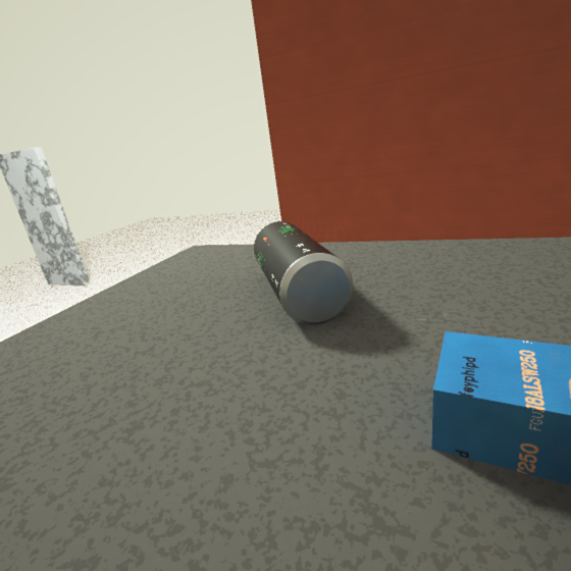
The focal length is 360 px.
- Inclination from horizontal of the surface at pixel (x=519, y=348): 0 deg
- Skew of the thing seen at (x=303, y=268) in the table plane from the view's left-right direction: 77 deg
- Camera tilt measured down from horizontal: 22 deg
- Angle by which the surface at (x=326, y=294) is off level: 90 deg
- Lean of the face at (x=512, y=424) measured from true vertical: 0 deg
